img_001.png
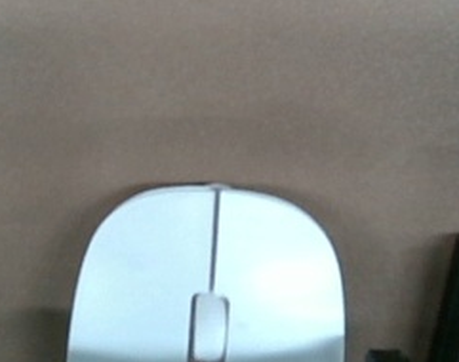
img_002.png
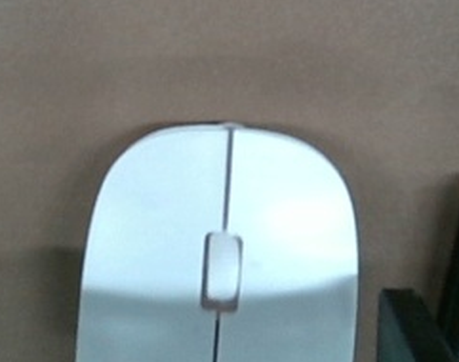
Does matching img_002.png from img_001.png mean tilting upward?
no
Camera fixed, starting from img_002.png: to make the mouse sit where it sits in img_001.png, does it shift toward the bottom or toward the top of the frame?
toward the bottom
